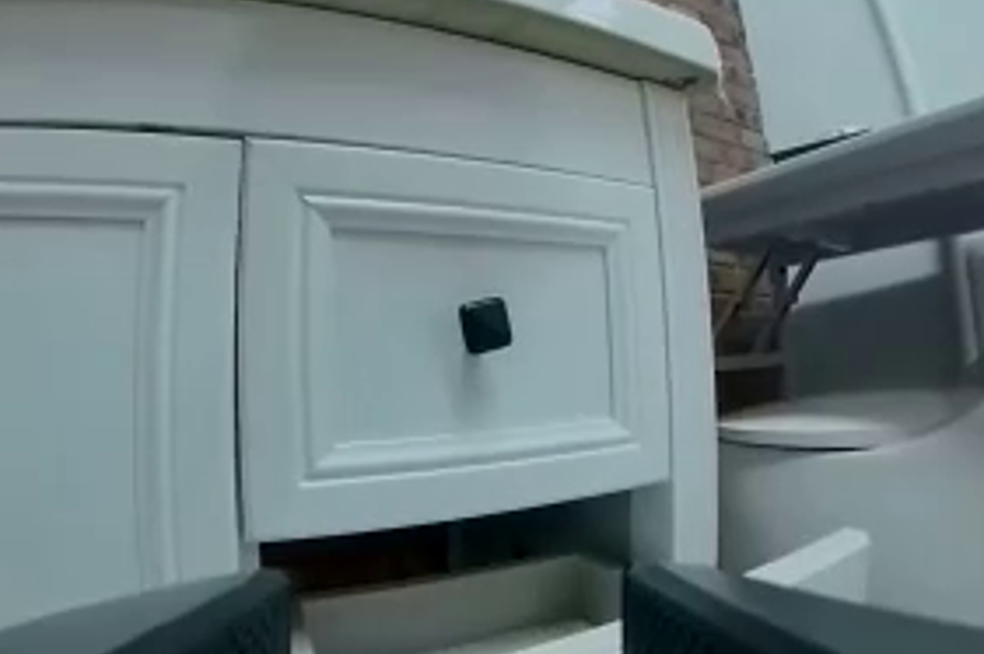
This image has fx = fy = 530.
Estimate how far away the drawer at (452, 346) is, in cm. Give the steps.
Real span ≈ 20.8 cm
Edges: (449, 158), (456, 515)
Span in pixels = √((456 − 449)² + (515 − 158)²) = 357 px
Distance = focal length × real span ÷ span in pixels = 530 × 20.8 ÷ 357 = 30.9 cm
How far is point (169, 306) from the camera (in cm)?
24.8
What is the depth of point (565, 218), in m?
0.337
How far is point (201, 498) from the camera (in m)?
0.241
